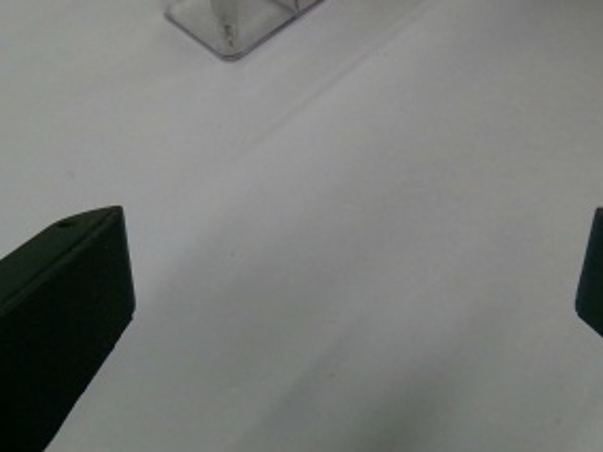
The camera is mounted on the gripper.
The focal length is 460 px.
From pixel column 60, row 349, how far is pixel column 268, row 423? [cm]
approx 8.0 cm

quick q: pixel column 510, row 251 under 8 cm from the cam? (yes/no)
No.

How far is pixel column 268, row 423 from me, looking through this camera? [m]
0.136 m, roughly.

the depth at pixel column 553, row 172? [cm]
Its depth is about 16.6 cm.

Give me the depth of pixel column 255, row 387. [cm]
14.2 cm or so.

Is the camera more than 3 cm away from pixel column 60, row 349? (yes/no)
Yes.

